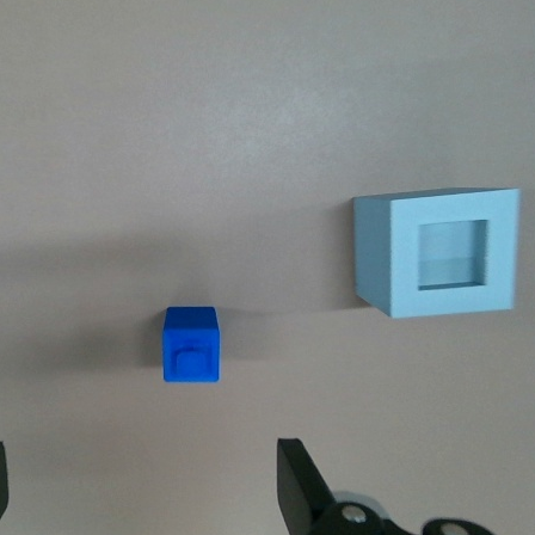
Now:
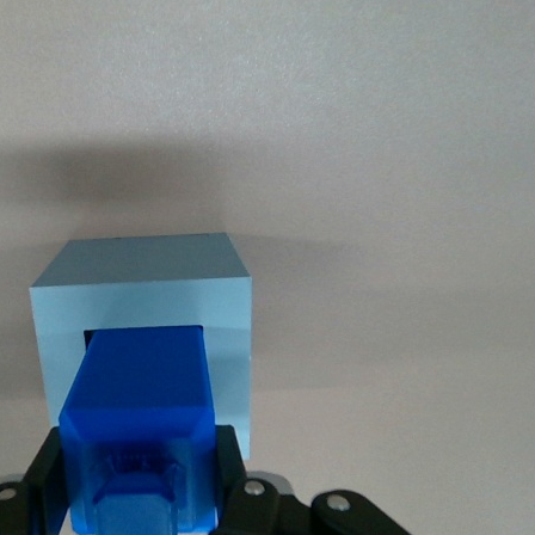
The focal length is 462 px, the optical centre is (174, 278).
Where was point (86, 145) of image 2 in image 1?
[373, 138]
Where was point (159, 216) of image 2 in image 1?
[415, 180]
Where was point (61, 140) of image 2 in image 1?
[358, 136]
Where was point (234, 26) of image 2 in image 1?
[465, 62]
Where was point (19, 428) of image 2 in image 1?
[312, 334]
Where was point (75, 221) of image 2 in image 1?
[363, 186]
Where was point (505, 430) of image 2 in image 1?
out of view
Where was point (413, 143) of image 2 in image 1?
out of view
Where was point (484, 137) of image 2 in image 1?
out of view
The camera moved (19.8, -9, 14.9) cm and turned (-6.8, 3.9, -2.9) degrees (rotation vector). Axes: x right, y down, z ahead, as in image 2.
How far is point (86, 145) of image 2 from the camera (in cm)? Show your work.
In image 1: (373, 138)
Lens distortion: small
Corrected for the turn = (373, 138) rotated by (6.8, -3.9, 2.9) degrees = (352, 90)
Parallax in x = 352 − 86 = 266 px
Pixels from centre = 352 − 174 = 178 px
Depth = (focal length × move right − pixels from centre × move ahead) ÷ parallax = (462 × 19.8 − 178 × 14.9) ÷ 266 = (9147.6 − 2652.2) ÷ 266 = 6495.4 ÷ 266 = 24.4 cm
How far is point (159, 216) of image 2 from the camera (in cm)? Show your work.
In image 1: (415, 180)
Lens distortion: small
Corrected for the turn = (415, 180) rotated by (6.8, -3.9, 2.9) degrees = (389, 137)
Parallax in x = 389 − 159 = 230 px
Pixels from centre = 389 − 174 = 215 px
Depth = (focal length × move right − pixels from centre × move ahead) ÷ parallax = (462 × 19.8 − 215 × 14.9) ÷ 230 = (9147.6 − 3203.5) ÷ 230 = 5944.1 ÷ 230 = 25.8 cm
